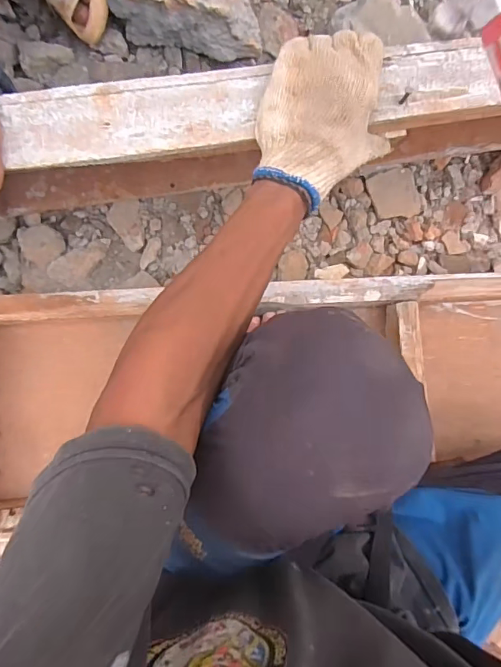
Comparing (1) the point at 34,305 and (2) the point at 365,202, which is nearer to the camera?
(1) the point at 34,305

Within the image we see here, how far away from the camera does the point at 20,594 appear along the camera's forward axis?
0.680 ft

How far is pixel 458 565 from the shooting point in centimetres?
51.0

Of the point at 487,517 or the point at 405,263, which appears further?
the point at 405,263

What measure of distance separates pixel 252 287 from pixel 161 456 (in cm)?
13.0

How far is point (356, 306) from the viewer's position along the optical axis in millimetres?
698

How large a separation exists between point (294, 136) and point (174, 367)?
22.0 centimetres

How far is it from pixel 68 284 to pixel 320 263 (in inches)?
15.43

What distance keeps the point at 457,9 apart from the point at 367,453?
11.32 inches

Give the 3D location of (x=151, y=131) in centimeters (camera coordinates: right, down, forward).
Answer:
(-8.5, -17.5, 39.1)

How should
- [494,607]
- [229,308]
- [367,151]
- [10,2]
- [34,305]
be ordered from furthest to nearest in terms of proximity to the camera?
[10,2] > [34,305] > [494,607] > [367,151] > [229,308]

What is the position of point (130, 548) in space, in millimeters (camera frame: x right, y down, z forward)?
(-53, 94, 221)

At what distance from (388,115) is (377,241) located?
374mm

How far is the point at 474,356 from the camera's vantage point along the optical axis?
2.363 feet

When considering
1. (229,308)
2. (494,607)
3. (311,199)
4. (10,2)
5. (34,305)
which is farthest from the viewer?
(10,2)

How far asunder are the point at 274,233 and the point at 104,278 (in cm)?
44.9

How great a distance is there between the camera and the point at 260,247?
33.6 cm

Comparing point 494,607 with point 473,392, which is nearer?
point 494,607

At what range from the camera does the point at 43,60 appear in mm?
687

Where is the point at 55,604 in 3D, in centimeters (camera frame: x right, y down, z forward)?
(-7.5, 10.4, 19.8)

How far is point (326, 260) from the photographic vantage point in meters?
0.759

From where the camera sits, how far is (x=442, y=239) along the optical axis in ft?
2.509

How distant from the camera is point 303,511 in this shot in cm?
25.0
